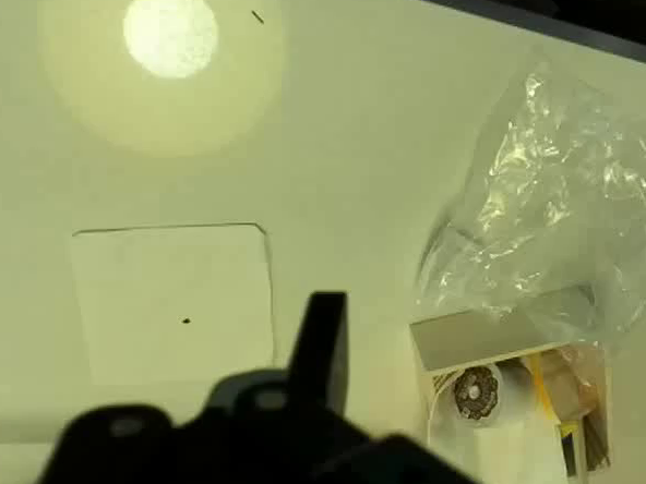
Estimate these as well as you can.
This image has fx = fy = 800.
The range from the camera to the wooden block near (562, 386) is 55.1 cm.
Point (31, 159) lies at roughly 51.1 cm from the camera.
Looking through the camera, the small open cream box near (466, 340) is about 55.5 cm away.
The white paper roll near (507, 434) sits 56.2 cm from the camera.
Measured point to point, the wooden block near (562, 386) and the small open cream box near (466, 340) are 7.6 cm apart.
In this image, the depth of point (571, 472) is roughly 55.4 cm.
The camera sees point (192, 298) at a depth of 56.2 cm.
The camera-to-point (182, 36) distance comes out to 48.6 cm.
